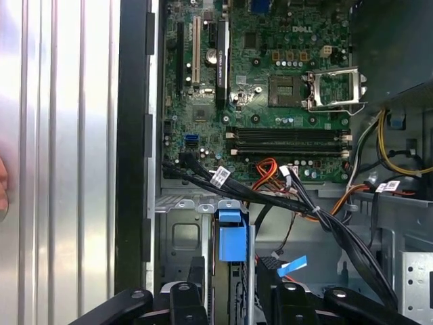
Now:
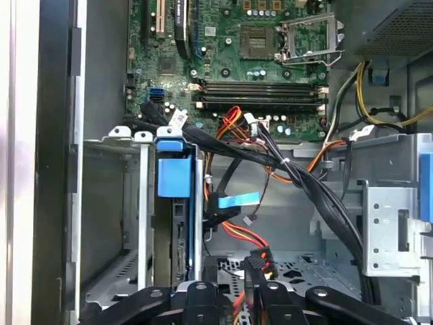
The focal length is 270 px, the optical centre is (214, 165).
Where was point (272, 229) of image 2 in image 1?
hidden
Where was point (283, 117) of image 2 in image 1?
[309, 162]
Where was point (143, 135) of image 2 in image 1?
[205, 207]
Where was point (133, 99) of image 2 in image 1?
[170, 144]
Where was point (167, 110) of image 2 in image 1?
[202, 155]
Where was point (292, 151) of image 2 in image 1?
[317, 191]
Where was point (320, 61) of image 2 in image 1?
[344, 110]
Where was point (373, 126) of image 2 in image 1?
[398, 180]
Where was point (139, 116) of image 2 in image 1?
[176, 161]
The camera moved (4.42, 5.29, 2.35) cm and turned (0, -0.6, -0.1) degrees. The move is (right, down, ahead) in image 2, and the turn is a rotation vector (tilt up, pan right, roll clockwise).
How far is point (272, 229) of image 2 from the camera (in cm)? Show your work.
In image 1: hidden, so can't triangulate
Depth ≈ 34.3 cm
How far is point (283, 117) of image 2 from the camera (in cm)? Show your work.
In image 1: (309, 162)
Lens distortion: small
With the camera's turn undone = (309, 162) rotated by (0, 0.6, 0.1) degrees = (312, 162)
Disparity in y = 162 − 117 = 45 px
Pixels from centre = 162 − 165 = -3 px
Depth = (focal length × move down − pixels from centre × move ahead) ÷ disparity = (270 × 5.29 − (-3) × 2.35) ÷ 45 = (1428.3 − (-7.05)) ÷ 45 = 1435.35 ÷ 45 = 31.9 cm
